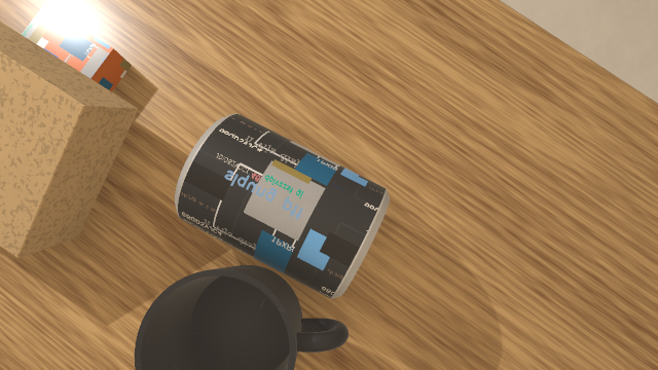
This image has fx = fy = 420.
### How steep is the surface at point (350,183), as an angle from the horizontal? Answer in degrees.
47

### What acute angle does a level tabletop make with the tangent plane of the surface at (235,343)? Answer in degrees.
0

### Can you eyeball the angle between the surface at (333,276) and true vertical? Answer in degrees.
51

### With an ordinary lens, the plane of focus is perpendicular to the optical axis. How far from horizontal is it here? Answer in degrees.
8

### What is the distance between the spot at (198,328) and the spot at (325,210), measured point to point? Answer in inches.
5

